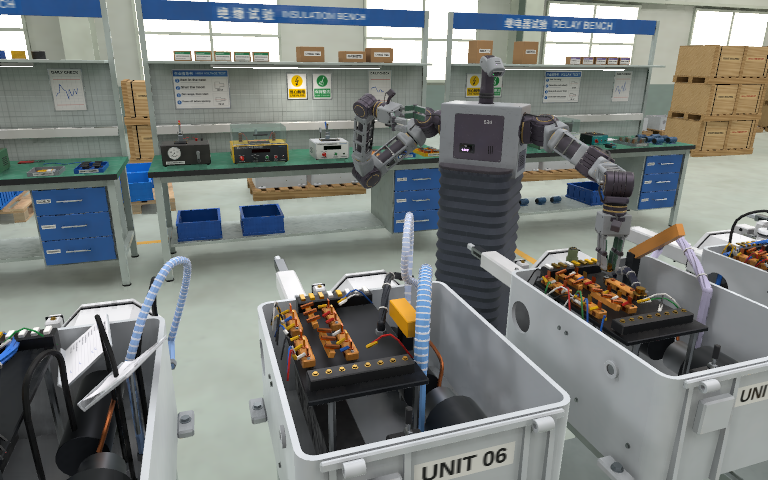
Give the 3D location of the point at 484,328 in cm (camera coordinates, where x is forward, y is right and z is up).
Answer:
(131.0, 24.6, -21.7)

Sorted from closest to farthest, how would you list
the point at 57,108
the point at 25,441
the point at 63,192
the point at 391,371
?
the point at 391,371 → the point at 25,441 → the point at 63,192 → the point at 57,108

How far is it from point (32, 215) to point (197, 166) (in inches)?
115.67

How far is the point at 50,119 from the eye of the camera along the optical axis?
13.455 ft

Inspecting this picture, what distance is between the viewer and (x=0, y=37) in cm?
1062.5

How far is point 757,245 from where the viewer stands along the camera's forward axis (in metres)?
1.873

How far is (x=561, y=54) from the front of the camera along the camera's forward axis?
1471.7cm

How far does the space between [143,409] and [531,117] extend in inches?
67.55

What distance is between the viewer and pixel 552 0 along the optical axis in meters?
14.198

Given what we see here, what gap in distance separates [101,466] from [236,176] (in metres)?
3.134

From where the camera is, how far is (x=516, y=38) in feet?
45.574

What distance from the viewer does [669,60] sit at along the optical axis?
629.36 inches

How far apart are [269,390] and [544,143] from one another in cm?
145.1

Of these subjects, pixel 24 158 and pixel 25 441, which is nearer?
pixel 25 441

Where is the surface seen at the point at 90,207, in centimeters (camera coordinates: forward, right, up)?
(374.5, -205.3, 22.7)

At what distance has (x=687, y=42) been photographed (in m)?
15.995

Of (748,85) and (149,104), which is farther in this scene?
(748,85)

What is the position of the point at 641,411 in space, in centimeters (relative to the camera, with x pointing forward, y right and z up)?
(115.6, 55.6, -37.0)

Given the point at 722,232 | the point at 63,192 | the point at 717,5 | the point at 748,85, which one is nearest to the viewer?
the point at 722,232

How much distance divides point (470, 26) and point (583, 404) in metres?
4.311

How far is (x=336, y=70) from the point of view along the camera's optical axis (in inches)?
184.07

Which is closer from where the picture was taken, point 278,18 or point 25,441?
point 25,441

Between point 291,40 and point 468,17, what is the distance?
848.3 centimetres
